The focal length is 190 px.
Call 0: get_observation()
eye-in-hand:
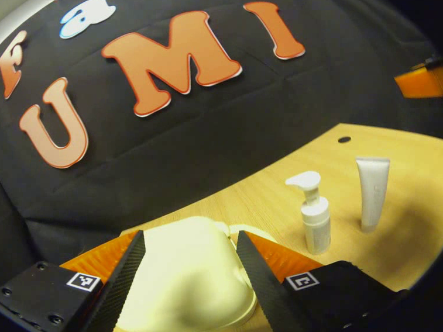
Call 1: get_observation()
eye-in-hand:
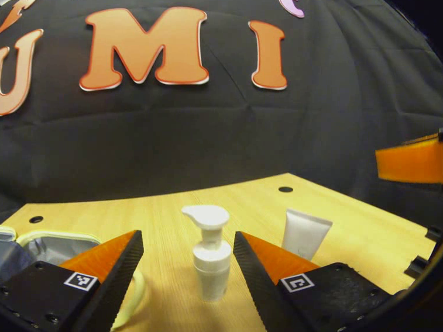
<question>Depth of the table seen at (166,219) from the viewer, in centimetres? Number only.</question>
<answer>47.3</answer>
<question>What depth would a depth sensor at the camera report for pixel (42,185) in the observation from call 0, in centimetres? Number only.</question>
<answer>51.5</answer>
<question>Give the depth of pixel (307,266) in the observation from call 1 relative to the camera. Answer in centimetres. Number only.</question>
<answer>9.3</answer>
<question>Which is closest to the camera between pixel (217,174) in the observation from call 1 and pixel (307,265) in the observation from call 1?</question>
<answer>pixel (307,265) in the observation from call 1</answer>
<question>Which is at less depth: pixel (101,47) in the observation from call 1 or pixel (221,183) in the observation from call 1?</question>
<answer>pixel (101,47) in the observation from call 1</answer>
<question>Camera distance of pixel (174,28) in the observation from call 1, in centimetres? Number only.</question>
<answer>41.0</answer>
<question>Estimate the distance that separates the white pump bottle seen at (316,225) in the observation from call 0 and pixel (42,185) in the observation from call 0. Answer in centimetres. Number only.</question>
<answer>93.8</answer>
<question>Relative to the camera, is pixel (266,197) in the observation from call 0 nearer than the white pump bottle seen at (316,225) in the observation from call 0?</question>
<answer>No</answer>
